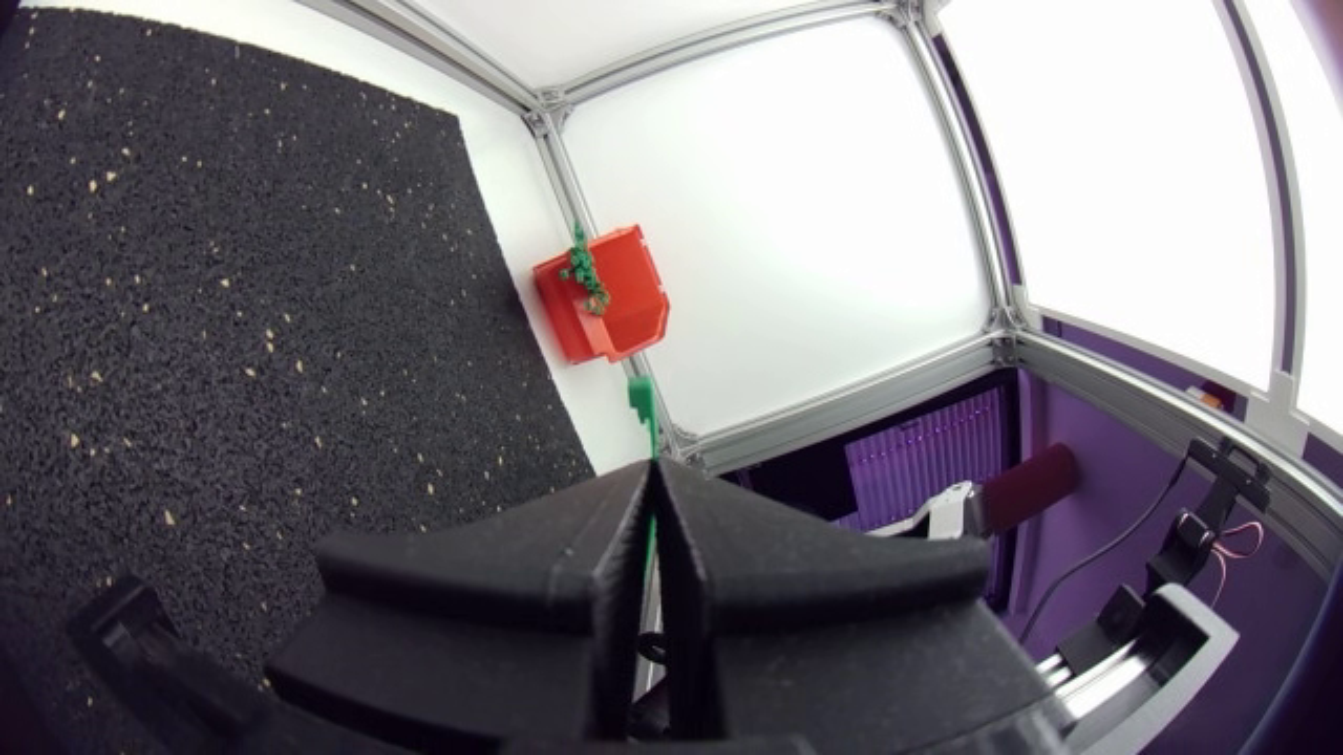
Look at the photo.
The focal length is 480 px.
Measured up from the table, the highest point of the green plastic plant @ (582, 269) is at 9.2 cm.
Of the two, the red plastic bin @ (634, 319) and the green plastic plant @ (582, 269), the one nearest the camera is the green plastic plant.
